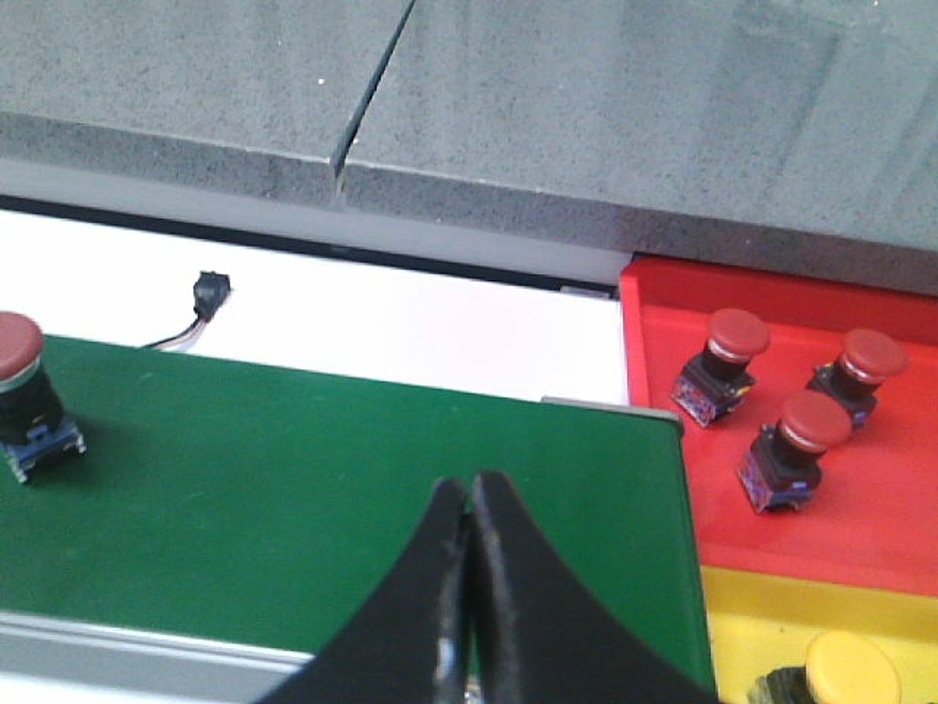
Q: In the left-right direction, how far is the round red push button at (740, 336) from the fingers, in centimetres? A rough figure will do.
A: 16 right
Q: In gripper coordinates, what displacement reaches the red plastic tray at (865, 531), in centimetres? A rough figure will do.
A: 23 right, 19 down, 27 forward
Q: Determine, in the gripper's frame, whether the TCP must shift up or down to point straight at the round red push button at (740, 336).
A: down
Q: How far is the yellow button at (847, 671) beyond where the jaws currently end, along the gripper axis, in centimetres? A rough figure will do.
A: 13
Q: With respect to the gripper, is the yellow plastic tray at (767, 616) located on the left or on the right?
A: right
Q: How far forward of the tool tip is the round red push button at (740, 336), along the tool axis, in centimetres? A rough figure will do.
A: 31
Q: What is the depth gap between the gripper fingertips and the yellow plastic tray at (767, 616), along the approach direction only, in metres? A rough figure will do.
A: 0.21
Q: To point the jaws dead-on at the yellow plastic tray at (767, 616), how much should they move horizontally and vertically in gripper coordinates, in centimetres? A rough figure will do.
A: 16 right, 20 down
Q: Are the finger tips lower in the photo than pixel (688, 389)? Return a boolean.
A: true
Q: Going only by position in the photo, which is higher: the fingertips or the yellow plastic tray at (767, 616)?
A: the fingertips
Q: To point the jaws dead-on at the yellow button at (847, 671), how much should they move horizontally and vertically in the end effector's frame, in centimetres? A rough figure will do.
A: 15 right, 16 down
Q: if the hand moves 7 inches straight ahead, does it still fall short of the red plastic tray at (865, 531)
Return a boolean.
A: true
